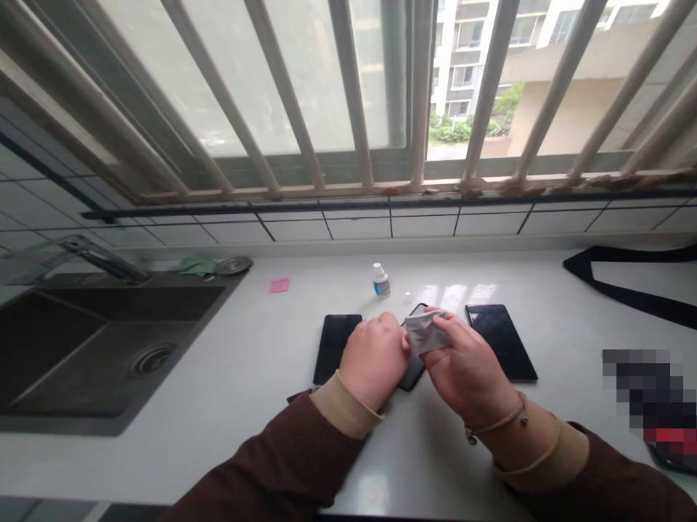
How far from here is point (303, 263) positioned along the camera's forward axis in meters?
0.639

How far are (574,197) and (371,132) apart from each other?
1.577 ft

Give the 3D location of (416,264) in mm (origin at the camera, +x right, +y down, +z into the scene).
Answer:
(167, 12, 551)

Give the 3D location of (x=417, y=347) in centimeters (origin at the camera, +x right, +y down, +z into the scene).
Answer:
(9.0, 15.0, 29.1)

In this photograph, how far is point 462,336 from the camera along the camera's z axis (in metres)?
0.248

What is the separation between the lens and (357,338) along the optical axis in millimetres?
311

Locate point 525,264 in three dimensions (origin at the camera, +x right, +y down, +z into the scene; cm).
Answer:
(41.9, 1.3, 49.3)

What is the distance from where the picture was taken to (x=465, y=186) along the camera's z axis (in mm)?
429

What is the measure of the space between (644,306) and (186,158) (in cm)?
93.1

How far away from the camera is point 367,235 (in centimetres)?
56.6

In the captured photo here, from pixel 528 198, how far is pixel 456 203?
0.473 ft

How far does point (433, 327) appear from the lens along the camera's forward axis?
0.997ft

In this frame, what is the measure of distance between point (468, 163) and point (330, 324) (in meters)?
0.466

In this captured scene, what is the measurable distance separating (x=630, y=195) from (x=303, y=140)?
642 mm

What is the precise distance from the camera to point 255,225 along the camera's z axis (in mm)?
605

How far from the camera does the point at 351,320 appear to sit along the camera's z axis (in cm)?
43.0

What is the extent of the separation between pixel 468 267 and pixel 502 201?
20.4cm

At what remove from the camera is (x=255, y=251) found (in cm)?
66.2
